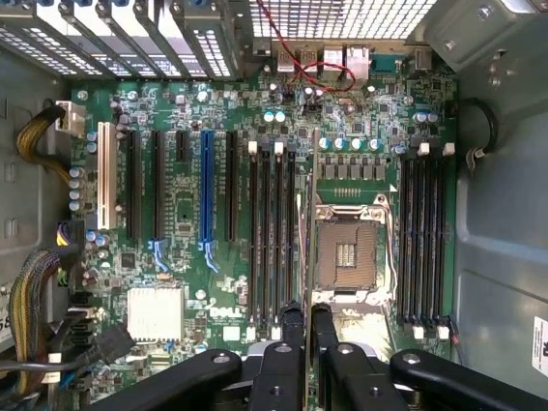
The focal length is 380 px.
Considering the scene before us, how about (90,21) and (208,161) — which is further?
(208,161)

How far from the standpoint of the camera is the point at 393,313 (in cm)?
31.6

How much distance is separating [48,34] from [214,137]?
131 millimetres

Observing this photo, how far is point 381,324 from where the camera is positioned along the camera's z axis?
315mm

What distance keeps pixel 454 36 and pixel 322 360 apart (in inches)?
8.57

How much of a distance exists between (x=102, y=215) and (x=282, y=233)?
0.477 ft

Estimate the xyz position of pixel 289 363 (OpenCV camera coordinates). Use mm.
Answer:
(4, 43, 102)

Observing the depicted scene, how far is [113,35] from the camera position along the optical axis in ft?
0.768

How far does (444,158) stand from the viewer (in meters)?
0.305

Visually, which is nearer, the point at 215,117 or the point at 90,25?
the point at 90,25

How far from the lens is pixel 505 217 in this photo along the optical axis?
0.251 meters

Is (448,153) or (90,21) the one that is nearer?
(90,21)

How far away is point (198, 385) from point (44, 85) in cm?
29.3

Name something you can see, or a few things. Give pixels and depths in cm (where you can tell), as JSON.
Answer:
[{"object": "ram", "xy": [308, 226]}, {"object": "CPU socket", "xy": [345, 249], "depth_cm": 31.5}]

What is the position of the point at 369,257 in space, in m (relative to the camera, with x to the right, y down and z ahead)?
(0.079, 0.043, 0.315)

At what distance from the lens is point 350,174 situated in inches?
12.24

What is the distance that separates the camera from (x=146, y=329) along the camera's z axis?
1.019 feet

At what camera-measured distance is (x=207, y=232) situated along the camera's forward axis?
0.309 meters
